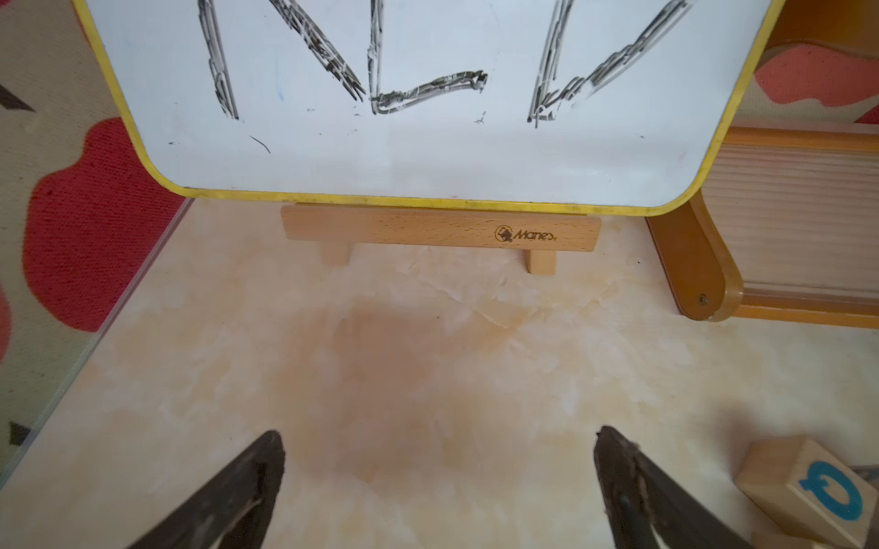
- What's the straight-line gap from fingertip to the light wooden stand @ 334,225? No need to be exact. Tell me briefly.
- 5 inches away.
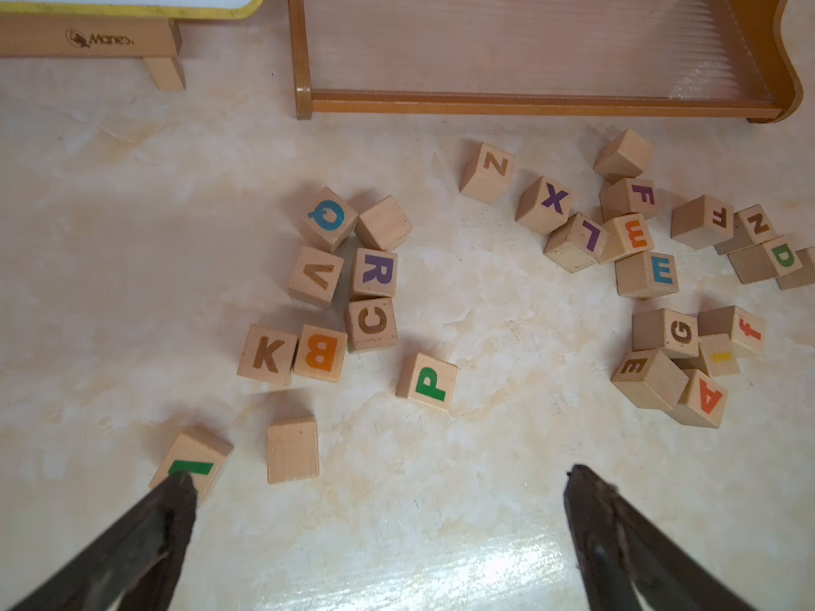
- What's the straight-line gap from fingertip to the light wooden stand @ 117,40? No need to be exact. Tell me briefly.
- 11 inches away.
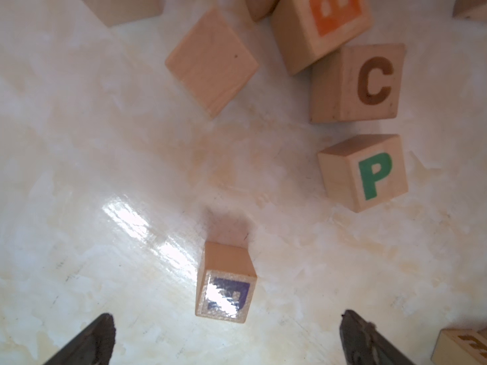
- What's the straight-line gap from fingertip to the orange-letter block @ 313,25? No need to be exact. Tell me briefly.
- 5 inches away.
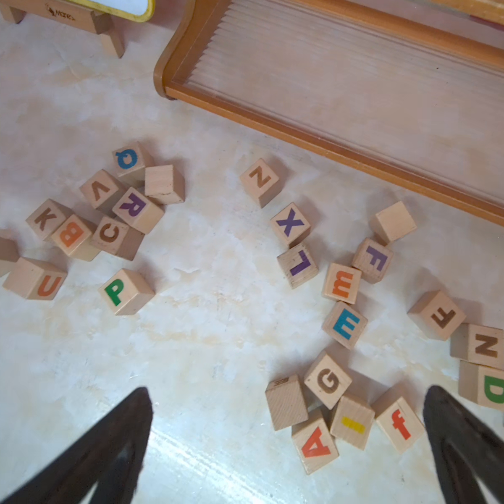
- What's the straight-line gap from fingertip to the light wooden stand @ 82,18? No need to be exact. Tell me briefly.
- 17 inches away.
